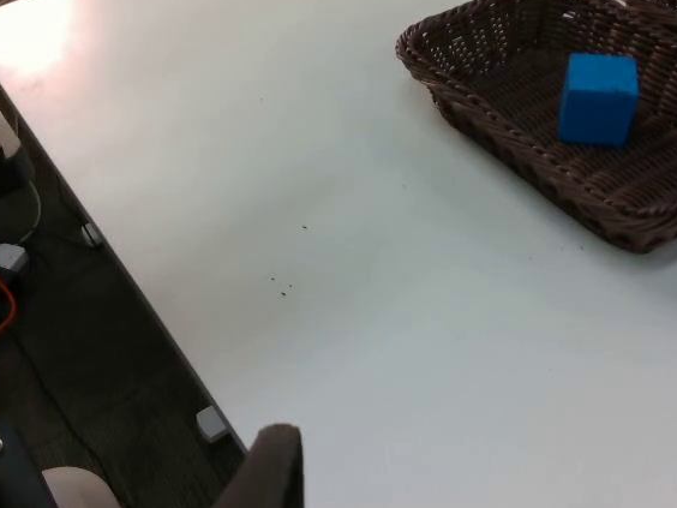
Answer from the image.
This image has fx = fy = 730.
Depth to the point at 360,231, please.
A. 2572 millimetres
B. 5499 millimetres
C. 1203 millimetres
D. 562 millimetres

D.

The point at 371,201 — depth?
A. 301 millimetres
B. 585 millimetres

B.

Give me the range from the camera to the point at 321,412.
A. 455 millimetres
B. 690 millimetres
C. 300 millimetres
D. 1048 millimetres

A.

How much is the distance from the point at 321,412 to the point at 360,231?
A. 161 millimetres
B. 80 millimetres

A.

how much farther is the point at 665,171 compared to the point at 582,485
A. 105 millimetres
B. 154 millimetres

B.

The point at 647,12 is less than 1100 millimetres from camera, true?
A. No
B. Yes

B.

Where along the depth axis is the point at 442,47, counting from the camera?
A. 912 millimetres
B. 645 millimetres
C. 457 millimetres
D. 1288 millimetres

B.

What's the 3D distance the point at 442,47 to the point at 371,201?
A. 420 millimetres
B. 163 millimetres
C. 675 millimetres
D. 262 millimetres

B.

